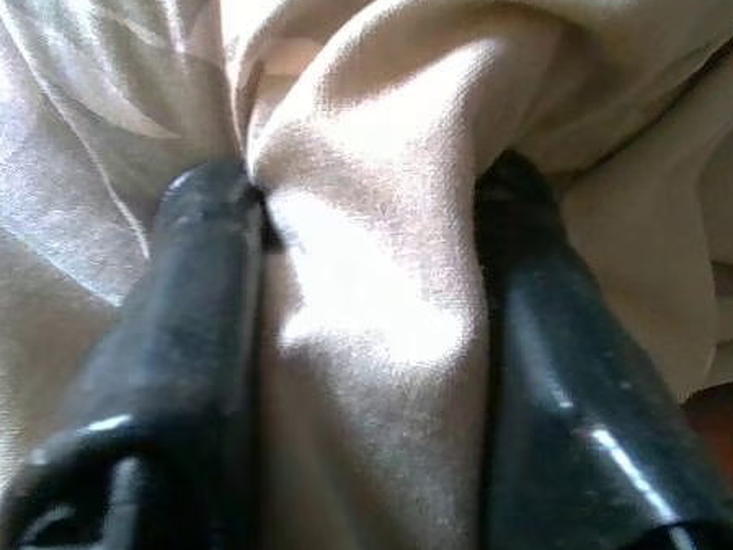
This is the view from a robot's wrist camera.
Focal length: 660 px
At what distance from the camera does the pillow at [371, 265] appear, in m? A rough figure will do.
Close to 0.06 m.

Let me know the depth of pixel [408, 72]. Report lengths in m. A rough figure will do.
Roughly 0.07 m.

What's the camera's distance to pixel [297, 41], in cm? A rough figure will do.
Estimated at 7 cm.

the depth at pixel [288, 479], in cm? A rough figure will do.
It's 6 cm away.

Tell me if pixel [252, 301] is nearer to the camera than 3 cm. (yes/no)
No

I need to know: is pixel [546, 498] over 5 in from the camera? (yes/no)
No

